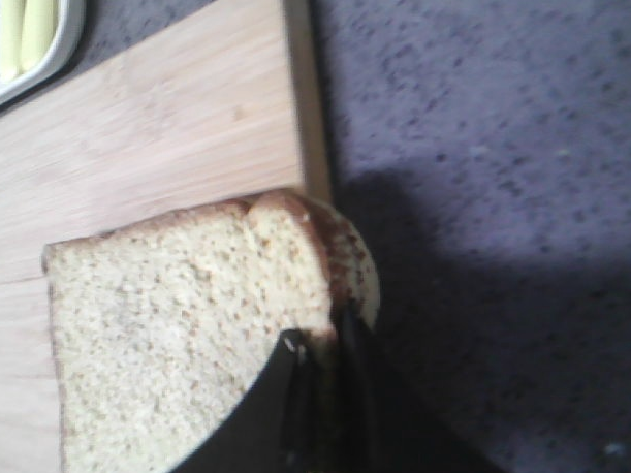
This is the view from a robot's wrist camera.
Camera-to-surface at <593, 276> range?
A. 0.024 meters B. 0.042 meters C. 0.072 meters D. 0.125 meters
D. 0.125 meters
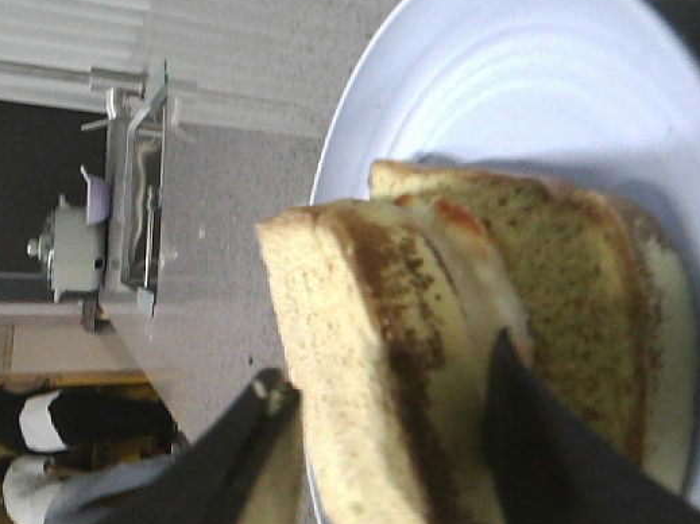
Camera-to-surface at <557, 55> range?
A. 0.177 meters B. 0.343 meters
A. 0.177 meters
